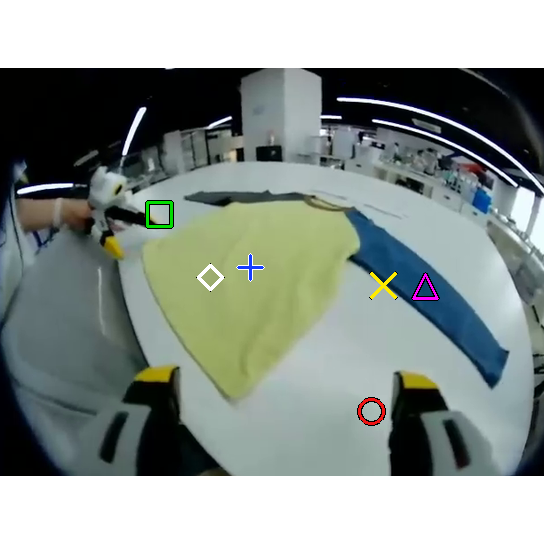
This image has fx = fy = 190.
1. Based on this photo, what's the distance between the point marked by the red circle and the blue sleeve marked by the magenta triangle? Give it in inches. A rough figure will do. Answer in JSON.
{"result_in": 8}
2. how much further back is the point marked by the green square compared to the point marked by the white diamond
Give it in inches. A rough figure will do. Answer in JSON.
{"result_in": 10}
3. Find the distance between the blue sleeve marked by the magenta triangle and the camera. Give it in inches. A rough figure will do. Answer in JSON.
{"result_in": 8}
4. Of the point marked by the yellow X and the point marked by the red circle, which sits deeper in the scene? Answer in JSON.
{"result": "point marked by the yellow X"}
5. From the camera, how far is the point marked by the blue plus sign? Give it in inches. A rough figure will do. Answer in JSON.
{"result_in": 10}
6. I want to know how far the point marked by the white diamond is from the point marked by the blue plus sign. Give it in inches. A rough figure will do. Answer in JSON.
{"result_in": 2}
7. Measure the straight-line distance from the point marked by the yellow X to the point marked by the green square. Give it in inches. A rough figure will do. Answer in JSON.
{"result_in": 25}
